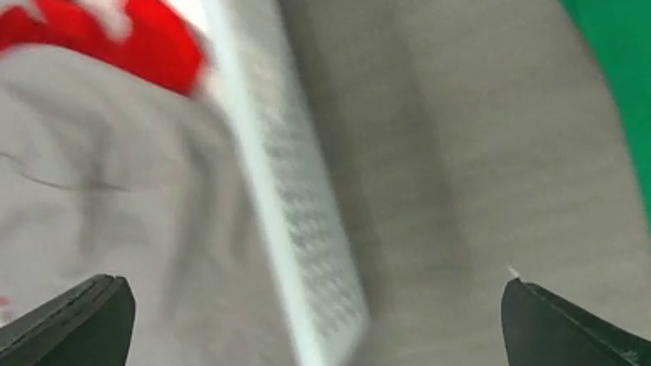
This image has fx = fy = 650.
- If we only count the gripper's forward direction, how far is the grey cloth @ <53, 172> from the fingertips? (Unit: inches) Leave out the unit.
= 5.0
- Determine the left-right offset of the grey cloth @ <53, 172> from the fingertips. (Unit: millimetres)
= left by 125
